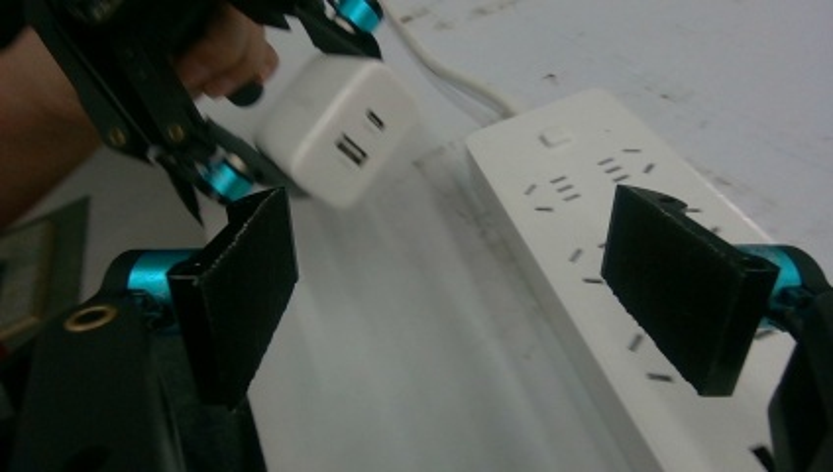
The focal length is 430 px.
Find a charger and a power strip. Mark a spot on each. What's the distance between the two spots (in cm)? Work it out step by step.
Charger: pixel (336, 124), depth: about 14.2 cm
Power strip: pixel (553, 158), depth: about 21.7 cm
Offset in the image plane: about 9.6 cm
Depth offset = 21.7 - 14.2 = 7.5 cm
Distance = sqrt(offset in the image plane^2 + depth offset^2) = sqrt(9.6^2 + 7.5^2) = 12.2 cm
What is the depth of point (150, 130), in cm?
15.6
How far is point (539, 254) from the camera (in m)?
0.186
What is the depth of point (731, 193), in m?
0.217
